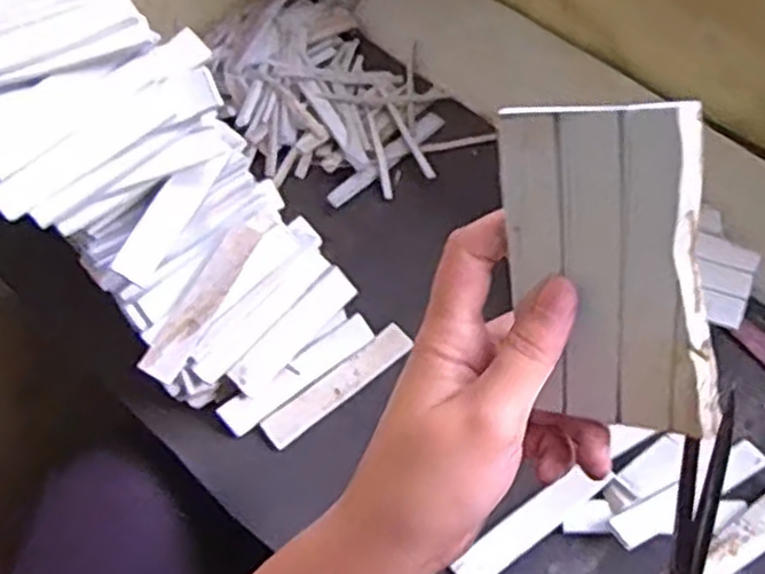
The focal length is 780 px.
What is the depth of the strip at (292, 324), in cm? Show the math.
Edges: (346, 278), (238, 390)
Real size ≈ 9.8 cm
Size in pixels = √((346 - 238)² + (390 - 278)²) = 156 px
Distance from the camera = focal length · real size / size in pixels = 780 · 9.8 / 156 = 49.0 cm
